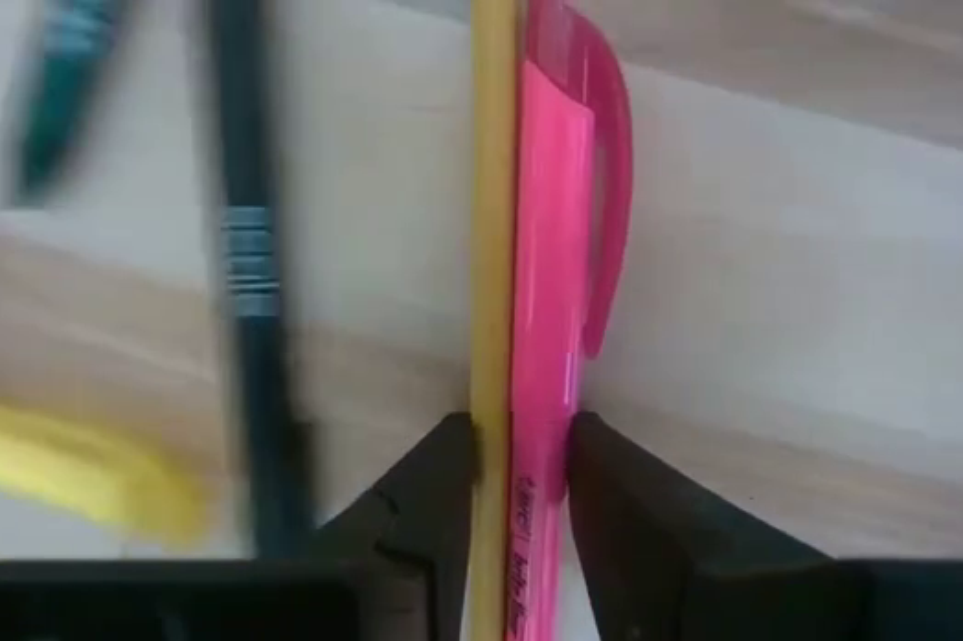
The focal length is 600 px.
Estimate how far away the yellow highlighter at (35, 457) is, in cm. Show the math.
Real size: about 1.7 cm
Endpoints: (22, 498), (50, 414)
Size in pixels = sqrt((50 - 22)^2 + (498 - 414)^2) = 89 px
Depth = focal length * real size / size in pixels = 600 * 1.7 / 89 = 11.5 cm
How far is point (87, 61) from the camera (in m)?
0.095
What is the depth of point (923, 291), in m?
0.097
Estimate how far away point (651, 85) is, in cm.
9.2
